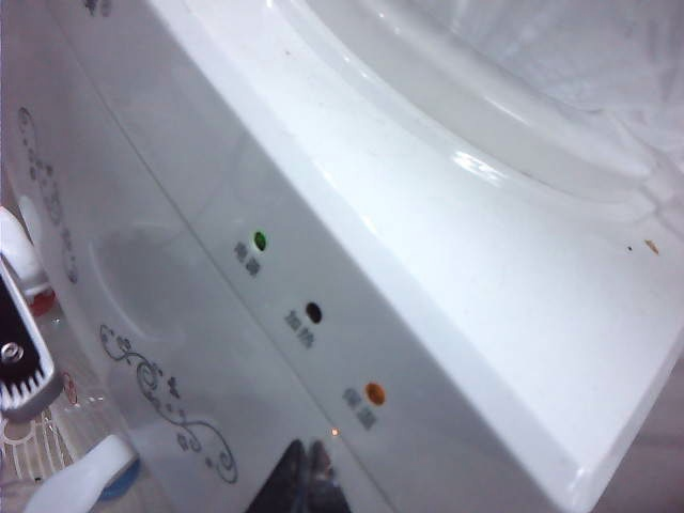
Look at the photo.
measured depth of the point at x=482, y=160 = 166 mm
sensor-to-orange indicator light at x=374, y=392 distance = 110 mm
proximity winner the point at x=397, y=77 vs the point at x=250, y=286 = The point at x=250, y=286
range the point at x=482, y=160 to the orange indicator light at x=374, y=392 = 93 mm
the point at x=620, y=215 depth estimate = 201 mm
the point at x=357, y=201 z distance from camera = 115 mm
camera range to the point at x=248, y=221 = 126 mm
